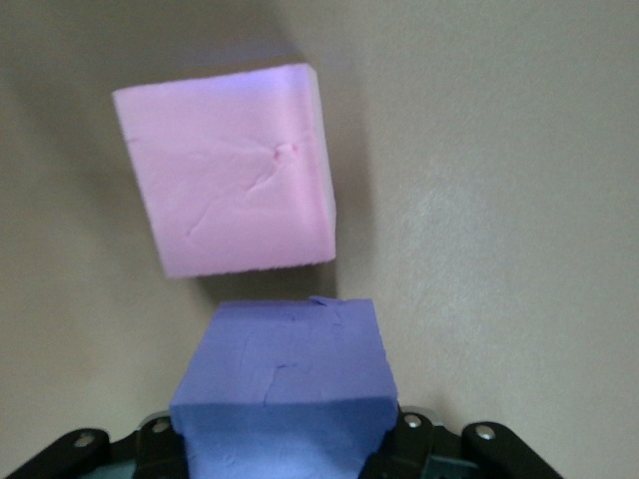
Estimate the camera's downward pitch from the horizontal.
Around 71°
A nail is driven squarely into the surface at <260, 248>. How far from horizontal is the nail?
Around 88°
